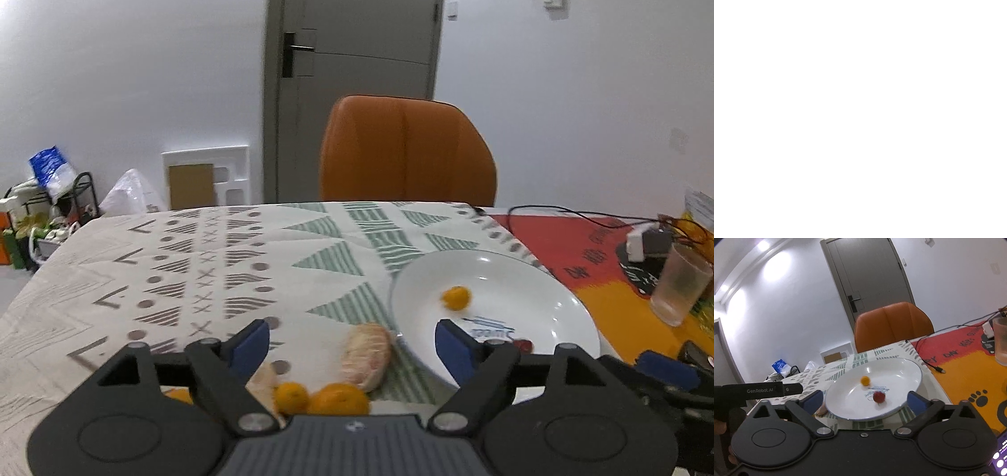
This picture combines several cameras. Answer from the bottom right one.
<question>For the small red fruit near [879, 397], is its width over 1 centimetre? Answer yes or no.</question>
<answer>Yes</answer>
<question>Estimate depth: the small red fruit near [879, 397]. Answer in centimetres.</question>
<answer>24.9</answer>
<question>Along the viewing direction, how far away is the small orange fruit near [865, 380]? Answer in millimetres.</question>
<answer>319</answer>
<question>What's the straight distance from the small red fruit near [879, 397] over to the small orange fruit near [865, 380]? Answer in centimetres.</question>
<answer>7.7</answer>
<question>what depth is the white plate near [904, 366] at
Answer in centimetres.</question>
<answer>30.7</answer>
